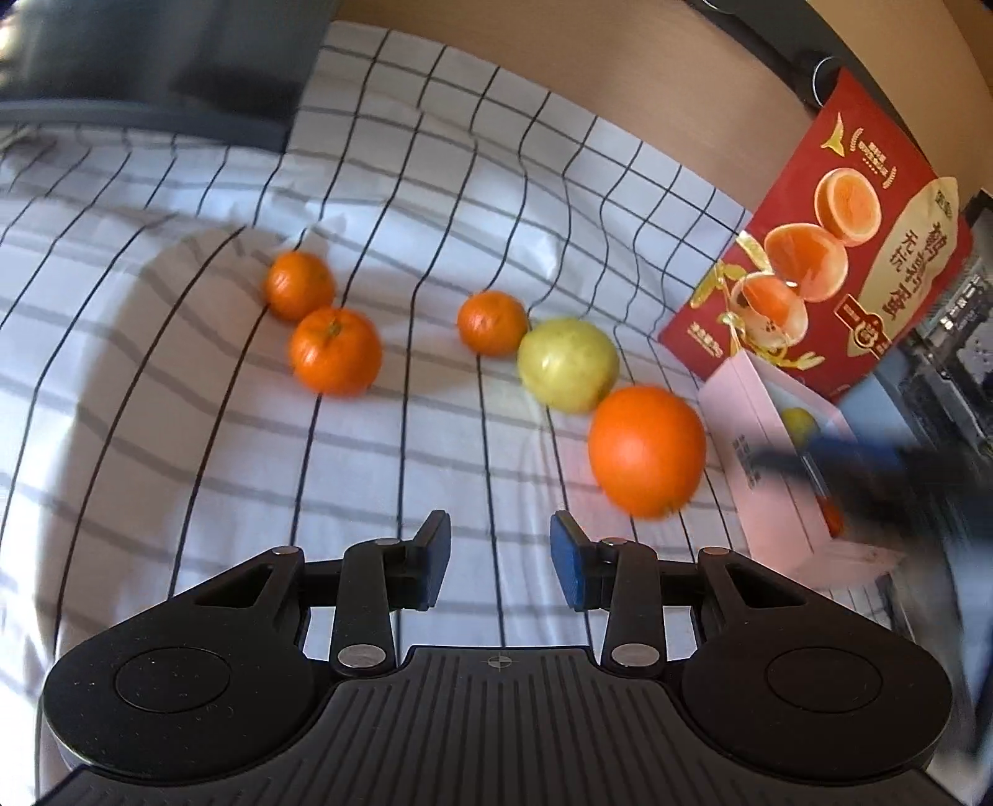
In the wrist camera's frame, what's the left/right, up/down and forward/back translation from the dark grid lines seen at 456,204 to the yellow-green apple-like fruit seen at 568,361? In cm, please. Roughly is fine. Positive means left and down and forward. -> -7, +12, -6
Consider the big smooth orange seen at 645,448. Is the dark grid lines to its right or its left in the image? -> left
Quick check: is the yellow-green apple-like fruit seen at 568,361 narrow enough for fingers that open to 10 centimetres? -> Yes
